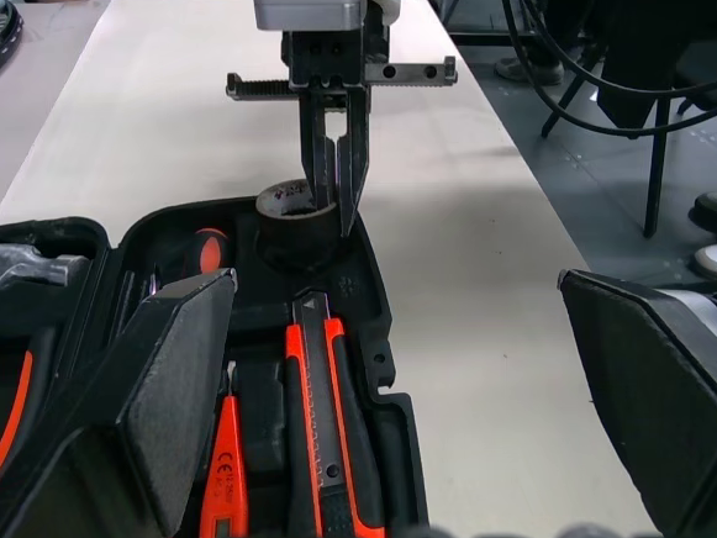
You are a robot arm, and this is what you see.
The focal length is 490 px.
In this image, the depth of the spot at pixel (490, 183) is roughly 35 centimeters.
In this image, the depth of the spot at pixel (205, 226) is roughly 30 centimeters.
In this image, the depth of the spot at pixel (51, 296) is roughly 26 centimeters.
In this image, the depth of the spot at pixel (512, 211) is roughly 33 centimeters.
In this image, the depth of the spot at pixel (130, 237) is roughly 28 centimeters.
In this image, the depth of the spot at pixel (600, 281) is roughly 9 centimeters.
